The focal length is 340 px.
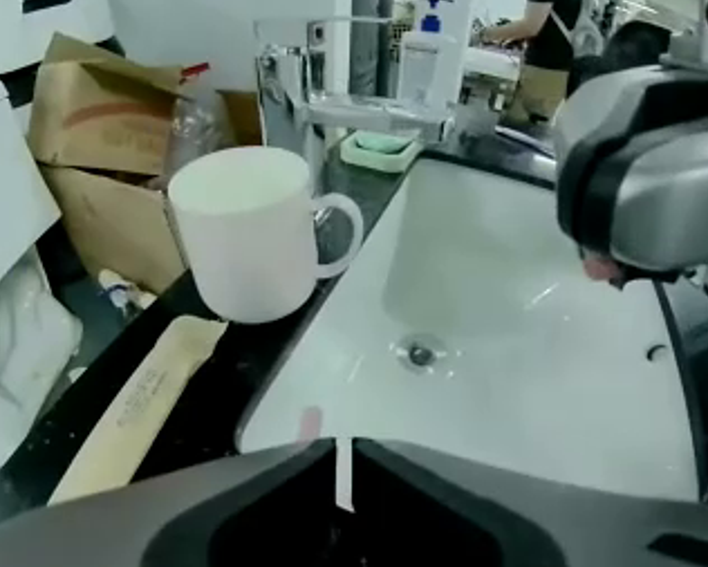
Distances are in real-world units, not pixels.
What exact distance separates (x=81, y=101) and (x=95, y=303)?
60.4 cm

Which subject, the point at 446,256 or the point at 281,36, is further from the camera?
the point at 446,256

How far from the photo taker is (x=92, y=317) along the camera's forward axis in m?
0.845

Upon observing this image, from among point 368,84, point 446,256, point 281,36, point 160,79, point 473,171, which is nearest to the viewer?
point 281,36

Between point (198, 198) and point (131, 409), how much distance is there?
12.0cm

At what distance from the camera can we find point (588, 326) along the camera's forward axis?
0.897 feet

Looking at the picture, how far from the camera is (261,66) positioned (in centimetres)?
22.5

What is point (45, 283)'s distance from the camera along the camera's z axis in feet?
2.406

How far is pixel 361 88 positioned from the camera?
3.937ft

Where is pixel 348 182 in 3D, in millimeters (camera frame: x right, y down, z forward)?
(-6, -115, 374)

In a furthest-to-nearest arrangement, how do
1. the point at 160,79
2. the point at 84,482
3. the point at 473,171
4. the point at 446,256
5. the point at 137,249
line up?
the point at 160,79 → the point at 137,249 → the point at 473,171 → the point at 446,256 → the point at 84,482

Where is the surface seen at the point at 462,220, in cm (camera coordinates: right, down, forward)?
(12.3, -7.1, 36.8)

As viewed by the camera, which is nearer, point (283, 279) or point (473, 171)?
point (283, 279)

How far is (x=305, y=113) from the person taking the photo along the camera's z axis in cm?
23.7

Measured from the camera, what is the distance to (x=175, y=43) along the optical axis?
86.8 cm

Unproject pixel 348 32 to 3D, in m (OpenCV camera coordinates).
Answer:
(-0.012, -0.664, 0.768)

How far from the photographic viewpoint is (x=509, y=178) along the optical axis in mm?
436

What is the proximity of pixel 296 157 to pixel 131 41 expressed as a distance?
1295 mm

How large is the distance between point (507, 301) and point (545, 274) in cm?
6.5

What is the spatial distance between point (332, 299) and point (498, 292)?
0.155 meters

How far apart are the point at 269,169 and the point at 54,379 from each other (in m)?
0.978

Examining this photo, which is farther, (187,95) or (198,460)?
(187,95)

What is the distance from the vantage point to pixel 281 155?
0.659 ft
